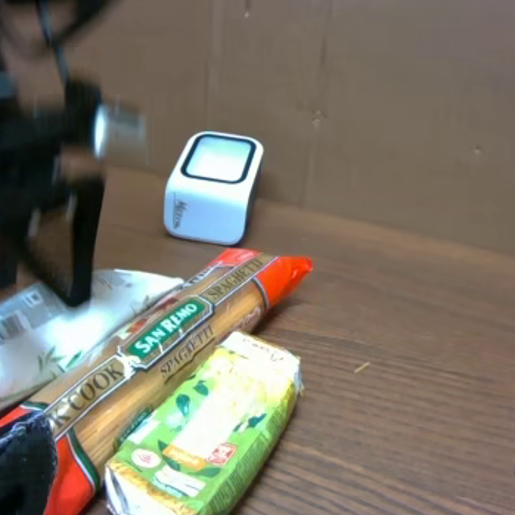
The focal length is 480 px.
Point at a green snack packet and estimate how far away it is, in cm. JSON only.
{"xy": [180, 471], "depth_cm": 24.1}
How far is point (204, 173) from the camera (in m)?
0.516
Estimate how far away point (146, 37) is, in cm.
61.4
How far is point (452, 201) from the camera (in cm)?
57.6
